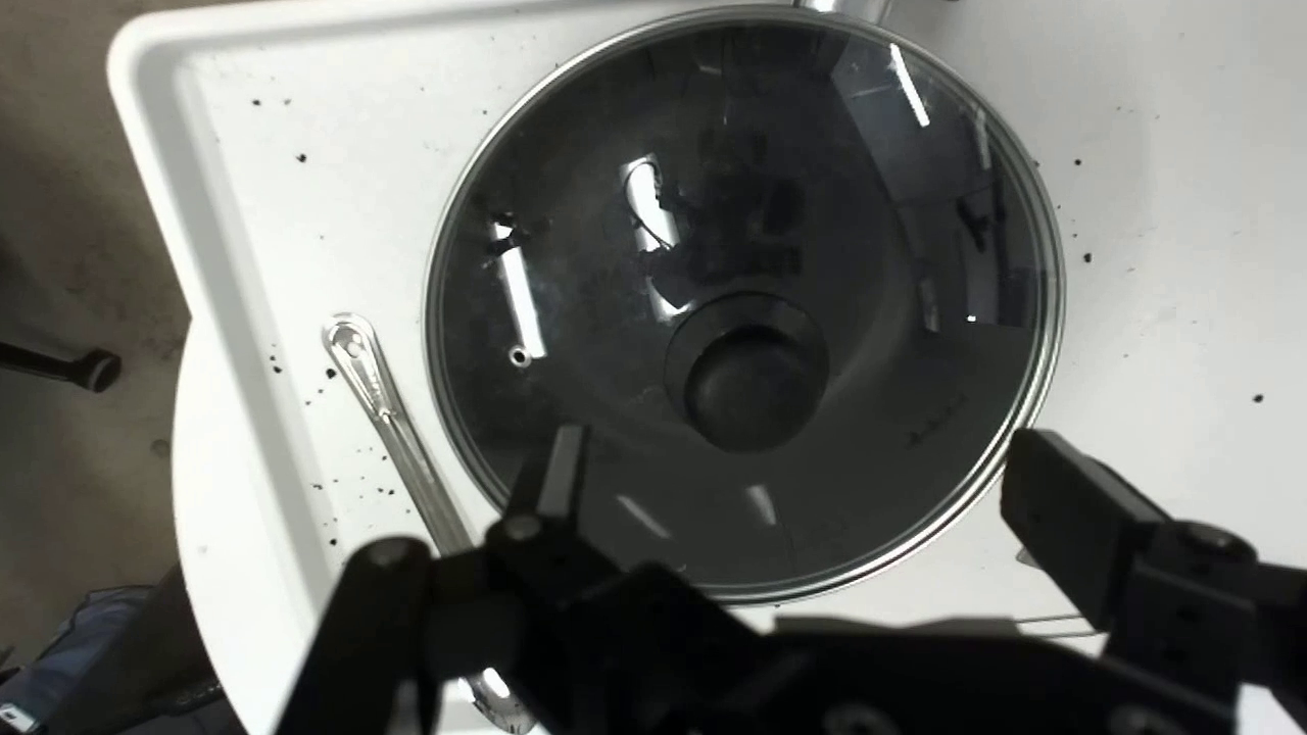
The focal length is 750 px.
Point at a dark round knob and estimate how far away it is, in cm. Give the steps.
Position in the image: (756, 384)
Edges: (701, 354), (802, 426)
Apparent size = √((802 − 701)² + (426 − 354)²) = 124 px
Actual size ≈ 4.0 cm
Depth = focal length × actual size ÷ apparent size = 750 × 4.0 ÷ 124 = 24.2 cm
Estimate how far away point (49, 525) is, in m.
1.593
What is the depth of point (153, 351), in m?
1.452
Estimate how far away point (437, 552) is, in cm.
47.9
